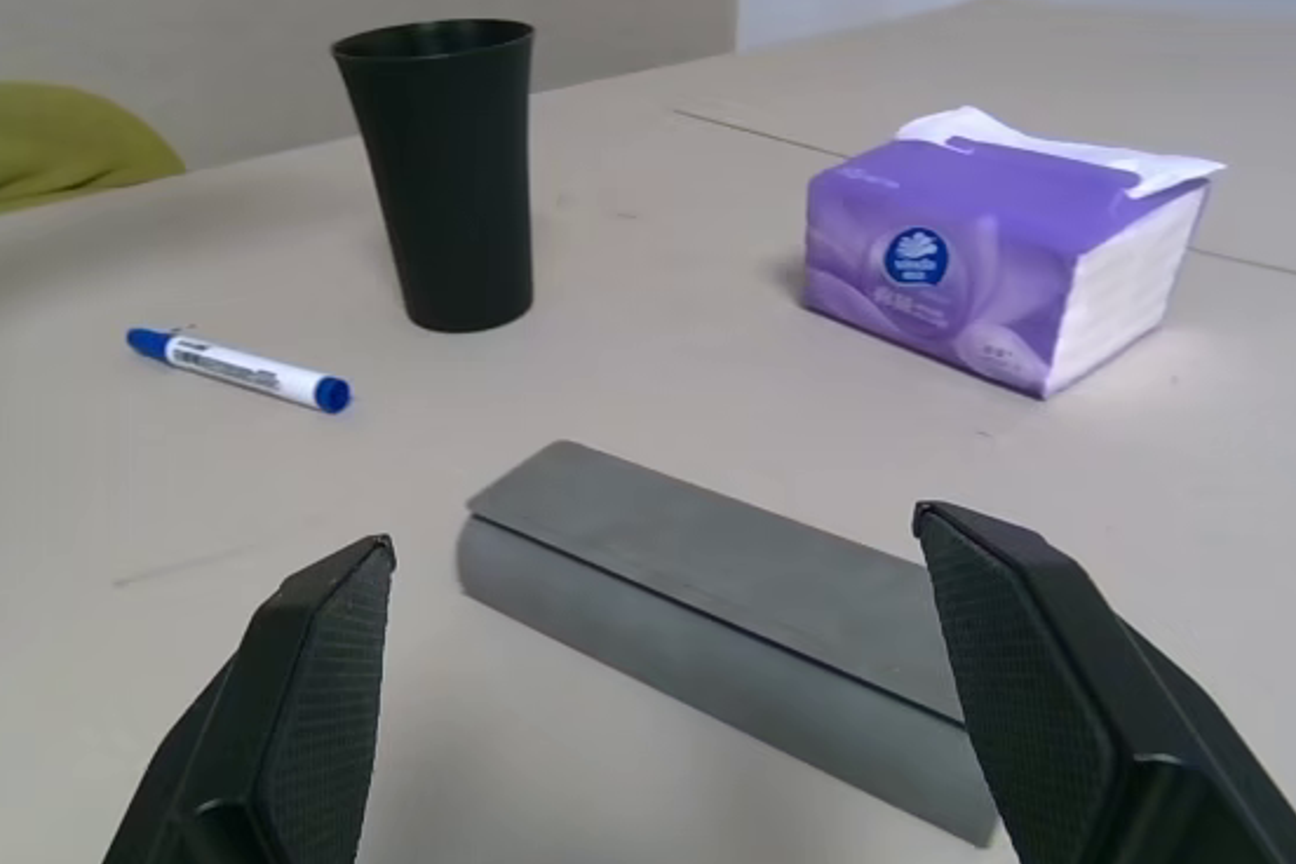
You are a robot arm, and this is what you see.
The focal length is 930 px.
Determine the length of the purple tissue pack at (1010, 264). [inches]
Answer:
5.9 in
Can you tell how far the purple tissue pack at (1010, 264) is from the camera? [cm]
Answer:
32.7 cm
